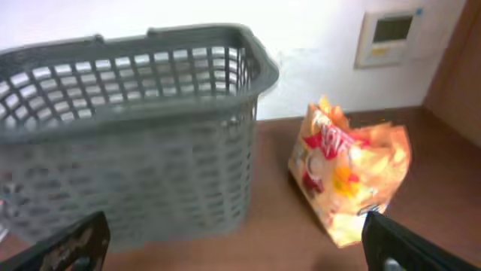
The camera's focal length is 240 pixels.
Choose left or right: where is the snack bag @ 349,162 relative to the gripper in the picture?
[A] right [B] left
[A] right
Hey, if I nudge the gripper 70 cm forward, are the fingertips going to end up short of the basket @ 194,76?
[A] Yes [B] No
[B] No
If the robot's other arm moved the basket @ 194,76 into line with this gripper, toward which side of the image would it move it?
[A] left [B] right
[B] right
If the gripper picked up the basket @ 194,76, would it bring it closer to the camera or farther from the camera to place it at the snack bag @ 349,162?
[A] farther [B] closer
[B] closer
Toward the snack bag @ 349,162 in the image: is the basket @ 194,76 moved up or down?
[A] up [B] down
[B] down
